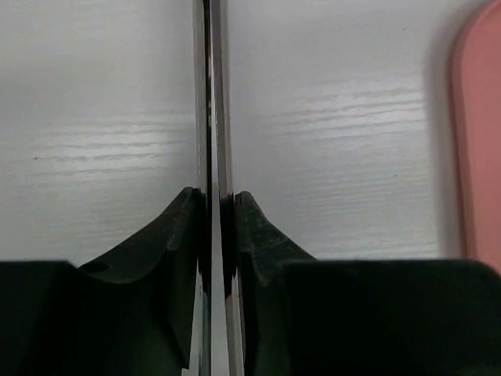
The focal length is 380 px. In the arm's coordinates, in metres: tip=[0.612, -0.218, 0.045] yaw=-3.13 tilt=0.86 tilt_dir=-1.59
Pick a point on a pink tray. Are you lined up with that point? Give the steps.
Pink tray: pixel (494, 57)
Going straight down, the gripper lands at: (218, 188)
Offset right in the image ≈ 0.119 m
Offset up in the image ≈ 0.056 m
Image right, in the arm's axes = (cos(yaw), sin(yaw)) = (cos(-3.13), sin(-3.13)) = (-1.000, -0.012)
Image up, in the arm's axes = (-sin(yaw), cos(yaw)) = (0.012, -1.000)
Move = offset right · image right + offset up · image up = 0.119 · (-1.000, -0.012) + 0.056 · (0.012, -1.000) = (-0.118, -0.057) m
Target = tip + move = (0.612, -0.218) + (-0.118, -0.057) = (0.494, -0.275) m
Length of the move = √((-0.118)² + (-0.057)²) = 0.131 m
Lined up (within 0.02 m)? 0.131 ≥ 0.02, so no
